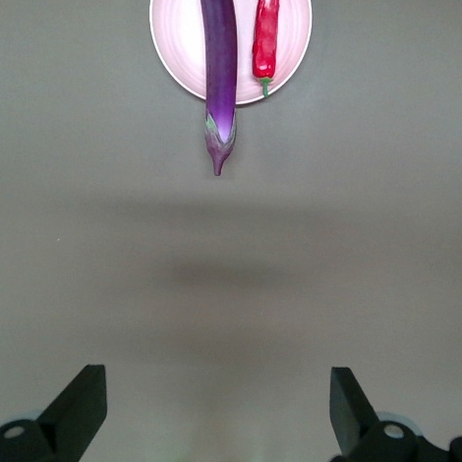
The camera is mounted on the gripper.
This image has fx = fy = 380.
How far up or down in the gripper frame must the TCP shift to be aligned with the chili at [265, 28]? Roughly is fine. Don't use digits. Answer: Up: two hundred seventy-eight millimetres.
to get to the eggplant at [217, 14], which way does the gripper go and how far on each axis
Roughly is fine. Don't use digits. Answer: Left: twenty-one millimetres / up: two hundred ninety millimetres / forward: three hundred five millimetres.
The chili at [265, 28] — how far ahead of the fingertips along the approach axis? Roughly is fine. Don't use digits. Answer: Three hundred eighteen millimetres.
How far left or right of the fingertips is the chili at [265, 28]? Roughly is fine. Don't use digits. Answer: Right: thirty-six millimetres.
